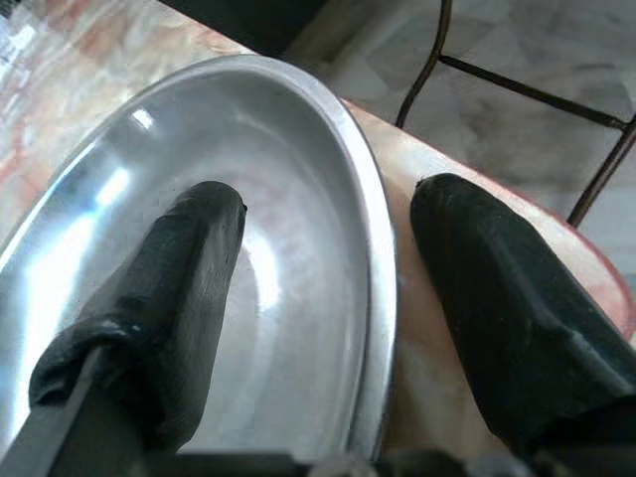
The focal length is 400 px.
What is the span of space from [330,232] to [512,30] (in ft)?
3.530

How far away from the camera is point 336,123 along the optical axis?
104 millimetres

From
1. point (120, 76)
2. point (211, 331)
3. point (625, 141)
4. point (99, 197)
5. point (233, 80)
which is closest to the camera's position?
point (211, 331)

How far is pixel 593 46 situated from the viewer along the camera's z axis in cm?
85.1

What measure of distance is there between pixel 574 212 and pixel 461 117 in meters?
0.336

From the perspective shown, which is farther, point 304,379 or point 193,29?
point 193,29

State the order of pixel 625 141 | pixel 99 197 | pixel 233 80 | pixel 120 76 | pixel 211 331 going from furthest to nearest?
pixel 625 141, pixel 120 76, pixel 99 197, pixel 233 80, pixel 211 331

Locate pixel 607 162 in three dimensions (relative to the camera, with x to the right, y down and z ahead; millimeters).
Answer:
(542, -131, 743)

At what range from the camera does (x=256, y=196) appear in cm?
14.9

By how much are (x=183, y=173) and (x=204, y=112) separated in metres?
0.031

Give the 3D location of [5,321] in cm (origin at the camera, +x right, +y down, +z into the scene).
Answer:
(-13.7, 3.9, 17.6)

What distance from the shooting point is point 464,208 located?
0.076 m

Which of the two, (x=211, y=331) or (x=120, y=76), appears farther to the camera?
(x=120, y=76)

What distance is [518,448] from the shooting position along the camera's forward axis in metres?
0.062

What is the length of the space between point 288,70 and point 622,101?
93.2cm

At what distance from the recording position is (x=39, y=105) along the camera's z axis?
0.332m

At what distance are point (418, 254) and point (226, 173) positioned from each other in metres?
0.091

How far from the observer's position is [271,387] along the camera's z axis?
11.7 cm

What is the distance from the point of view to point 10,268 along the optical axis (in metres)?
0.181

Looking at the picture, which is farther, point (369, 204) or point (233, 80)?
point (233, 80)

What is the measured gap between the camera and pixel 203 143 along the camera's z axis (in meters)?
0.169

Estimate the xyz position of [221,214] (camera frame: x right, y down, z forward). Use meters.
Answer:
(-0.020, -0.004, 0.082)

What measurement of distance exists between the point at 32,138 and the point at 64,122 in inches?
1.82
